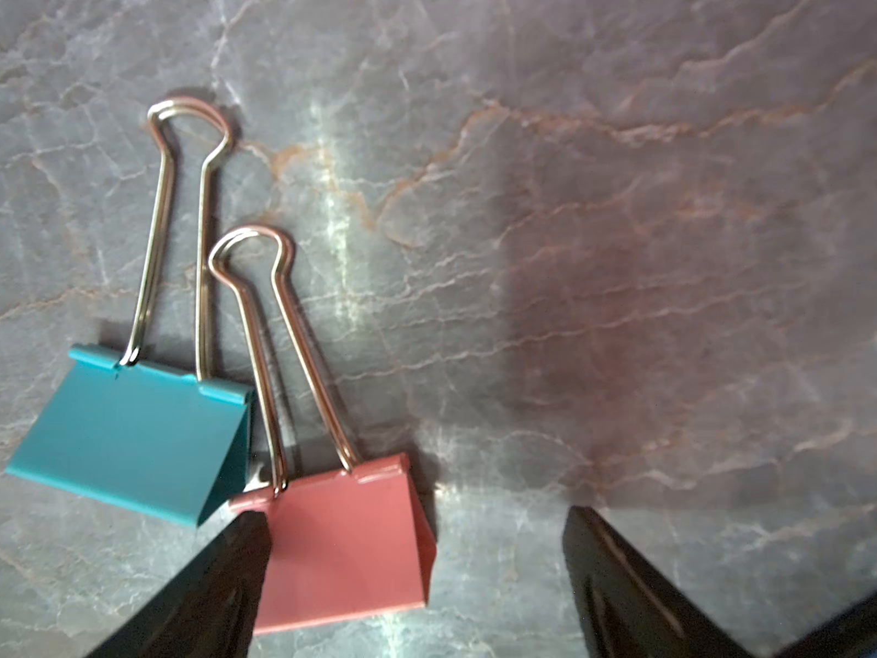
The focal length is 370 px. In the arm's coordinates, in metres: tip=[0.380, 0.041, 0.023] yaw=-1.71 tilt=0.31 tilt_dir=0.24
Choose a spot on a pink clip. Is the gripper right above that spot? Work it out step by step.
Pink clip: at (347, 548)
Spot straight below the gripper: (413, 535)
Error right in the picture ~ -0.018 m
Error up in the picture ~ -0.004 m
Picture right, in the arm's axes = (cos(yaw), sin(yaw)) = (cos(-1.71), sin(-1.71)) = (-0.139, -0.990)
Picture up, in the arm's axes = (-sin(yaw), cos(yaw)) = (0.990, -0.139)
Move = error right * picture right + error up * picture up = -0.018 * (-0.139, -0.990) + (-0.004) * (0.990, -0.139) = (-0.001, 0.018) m
Target = tip + move = (0.380, 0.041) + (-0.001, 0.018) = (0.379, 0.059) m
Distance to move = sqrt((-0.001)**2 + 0.018**2) = 0.018 m
Lined up (within 0.02 m)? 0.018 < 0.02, so yes
